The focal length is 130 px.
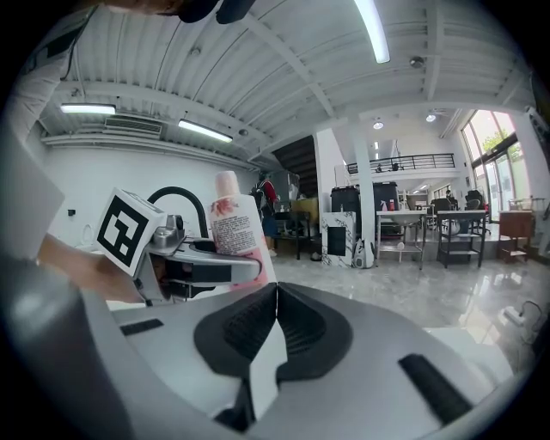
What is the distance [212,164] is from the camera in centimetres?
369.5

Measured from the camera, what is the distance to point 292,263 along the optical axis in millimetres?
2174

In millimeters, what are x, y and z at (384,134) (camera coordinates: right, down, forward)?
(5796, -4643, 5076)

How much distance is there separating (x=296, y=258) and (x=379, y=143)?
9.21 metres

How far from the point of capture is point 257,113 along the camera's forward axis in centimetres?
228.5

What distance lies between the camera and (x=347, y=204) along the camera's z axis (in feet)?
7.91

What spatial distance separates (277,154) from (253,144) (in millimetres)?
754

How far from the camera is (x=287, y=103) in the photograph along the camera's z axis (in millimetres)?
2010

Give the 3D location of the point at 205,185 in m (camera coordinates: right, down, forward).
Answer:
(-2.162, -1.060, 3.578)

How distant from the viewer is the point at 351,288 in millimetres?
1220

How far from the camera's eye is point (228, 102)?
188.3 centimetres

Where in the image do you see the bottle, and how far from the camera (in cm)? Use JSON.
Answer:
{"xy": [234, 225], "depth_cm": 15.1}

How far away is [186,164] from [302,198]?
3354 millimetres

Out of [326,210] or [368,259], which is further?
[326,210]

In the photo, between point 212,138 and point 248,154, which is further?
point 248,154

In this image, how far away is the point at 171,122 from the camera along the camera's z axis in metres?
1.89

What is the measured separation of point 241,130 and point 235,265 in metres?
3.00

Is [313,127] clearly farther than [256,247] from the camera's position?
Yes
